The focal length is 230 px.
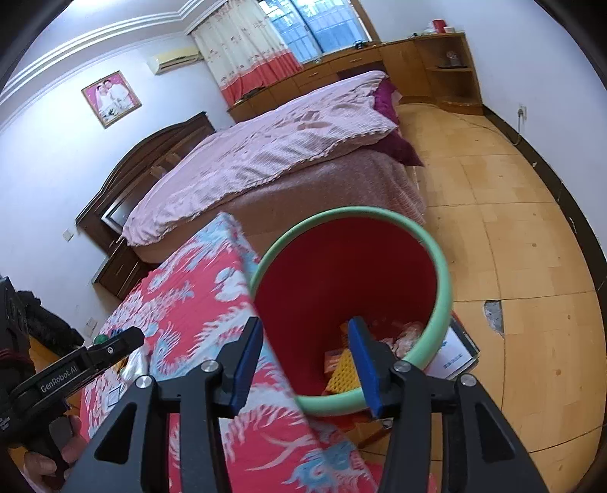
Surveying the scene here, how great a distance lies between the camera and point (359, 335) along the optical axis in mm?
98

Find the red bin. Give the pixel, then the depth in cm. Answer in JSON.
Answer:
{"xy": [442, 277], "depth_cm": 17.5}

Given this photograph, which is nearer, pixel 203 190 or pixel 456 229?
pixel 456 229

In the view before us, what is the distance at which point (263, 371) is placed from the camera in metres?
0.17

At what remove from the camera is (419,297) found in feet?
1.04

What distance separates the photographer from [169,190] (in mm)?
1499

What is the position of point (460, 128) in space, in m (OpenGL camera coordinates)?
(1.216, 1.056, -1.283)

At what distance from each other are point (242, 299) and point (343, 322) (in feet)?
0.82

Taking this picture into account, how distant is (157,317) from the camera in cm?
31.8

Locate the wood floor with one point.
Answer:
[512, 235]

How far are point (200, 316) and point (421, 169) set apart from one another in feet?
4.38

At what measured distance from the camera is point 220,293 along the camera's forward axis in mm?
273

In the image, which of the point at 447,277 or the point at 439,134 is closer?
the point at 447,277

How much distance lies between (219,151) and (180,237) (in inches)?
34.81

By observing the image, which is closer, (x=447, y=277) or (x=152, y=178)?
(x=447, y=277)

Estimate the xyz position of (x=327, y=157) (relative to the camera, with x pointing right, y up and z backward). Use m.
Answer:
(0.065, 0.299, -0.607)

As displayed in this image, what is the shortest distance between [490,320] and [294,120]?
1185 mm

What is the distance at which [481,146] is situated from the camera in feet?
3.43

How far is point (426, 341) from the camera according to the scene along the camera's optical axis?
14.8cm
